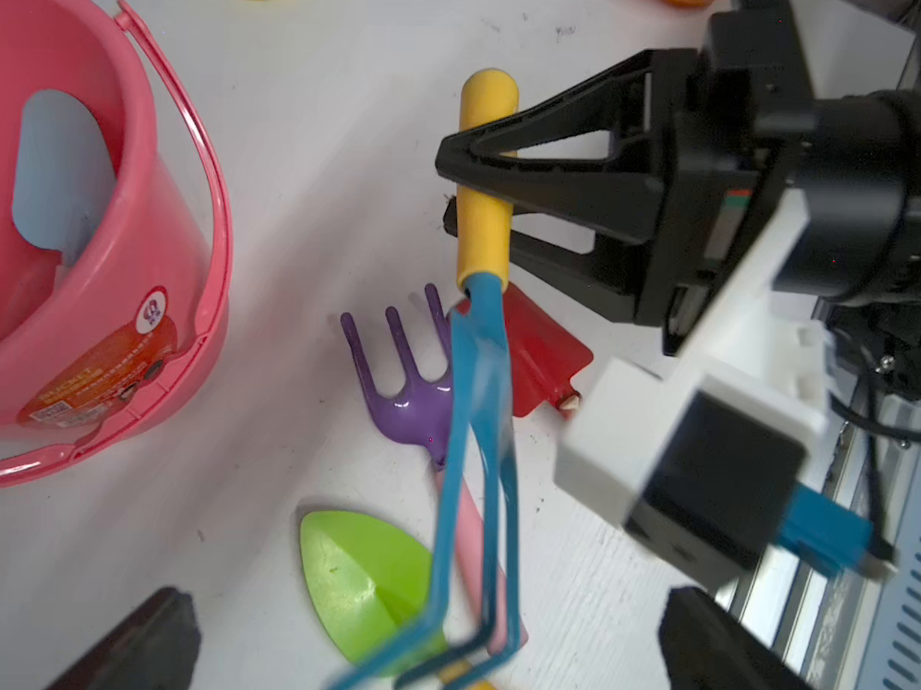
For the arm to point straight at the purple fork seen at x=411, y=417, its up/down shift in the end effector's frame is 0.120 meters down.
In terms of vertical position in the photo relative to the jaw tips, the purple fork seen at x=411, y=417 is further up.
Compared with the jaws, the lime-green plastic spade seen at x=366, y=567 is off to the left.
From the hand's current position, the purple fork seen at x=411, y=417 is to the left.
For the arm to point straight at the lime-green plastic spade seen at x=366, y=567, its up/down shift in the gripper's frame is 0.178 meters down.
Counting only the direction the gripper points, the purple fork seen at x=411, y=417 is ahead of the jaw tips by 0.215 meters.
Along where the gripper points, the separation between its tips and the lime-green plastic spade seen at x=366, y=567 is 0.151 meters.
